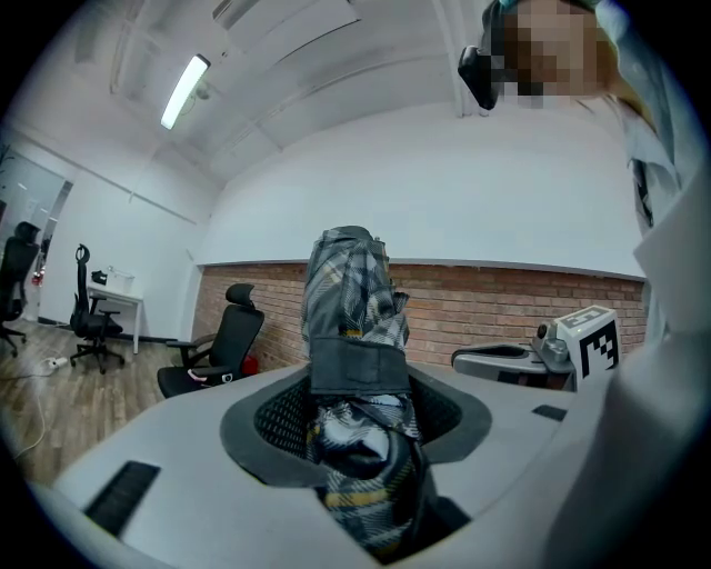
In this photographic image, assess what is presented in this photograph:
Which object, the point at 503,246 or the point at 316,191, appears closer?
the point at 503,246

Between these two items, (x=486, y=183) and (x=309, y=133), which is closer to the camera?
(x=486, y=183)

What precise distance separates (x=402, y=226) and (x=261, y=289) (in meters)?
1.423

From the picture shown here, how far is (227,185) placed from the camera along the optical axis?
257.3 centimetres

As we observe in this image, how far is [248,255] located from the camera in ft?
5.173

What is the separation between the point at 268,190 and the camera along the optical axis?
1.743 metres

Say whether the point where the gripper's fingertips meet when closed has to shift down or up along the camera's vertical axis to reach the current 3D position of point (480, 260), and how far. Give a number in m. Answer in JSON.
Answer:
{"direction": "up", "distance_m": 0.177}

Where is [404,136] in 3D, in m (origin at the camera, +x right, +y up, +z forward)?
(0.429, 1.286, 1.156)

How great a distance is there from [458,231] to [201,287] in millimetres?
3623

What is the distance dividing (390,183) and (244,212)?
73.31 inches

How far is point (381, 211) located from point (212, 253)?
98.23 inches

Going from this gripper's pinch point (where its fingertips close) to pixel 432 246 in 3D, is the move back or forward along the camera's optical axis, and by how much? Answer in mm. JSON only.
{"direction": "forward", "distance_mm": 786}

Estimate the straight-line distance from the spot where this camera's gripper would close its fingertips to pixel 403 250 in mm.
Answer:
921

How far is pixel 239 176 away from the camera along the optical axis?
2.394m

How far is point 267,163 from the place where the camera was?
2013 millimetres

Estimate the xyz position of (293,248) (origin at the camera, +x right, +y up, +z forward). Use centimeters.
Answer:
(-50.2, 28.6, 130.3)

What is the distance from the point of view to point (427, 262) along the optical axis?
939 millimetres

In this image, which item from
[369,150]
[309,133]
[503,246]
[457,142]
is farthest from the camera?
[309,133]

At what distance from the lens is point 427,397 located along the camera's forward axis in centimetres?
7.7

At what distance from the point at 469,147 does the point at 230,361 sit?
8.013ft

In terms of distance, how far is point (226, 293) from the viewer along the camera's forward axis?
1.246 metres

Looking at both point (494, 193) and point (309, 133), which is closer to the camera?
point (494, 193)

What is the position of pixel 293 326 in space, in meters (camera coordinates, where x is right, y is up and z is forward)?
(-0.500, -0.346, 1.293)

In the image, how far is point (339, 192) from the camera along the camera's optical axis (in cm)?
125.9

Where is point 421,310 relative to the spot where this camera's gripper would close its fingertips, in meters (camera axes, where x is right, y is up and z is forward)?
(0.389, -0.110, 0.857)

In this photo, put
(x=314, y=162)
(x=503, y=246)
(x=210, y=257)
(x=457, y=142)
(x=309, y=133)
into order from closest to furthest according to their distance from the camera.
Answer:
(x=503, y=246)
(x=457, y=142)
(x=314, y=162)
(x=309, y=133)
(x=210, y=257)

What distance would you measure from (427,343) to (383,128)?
1904mm
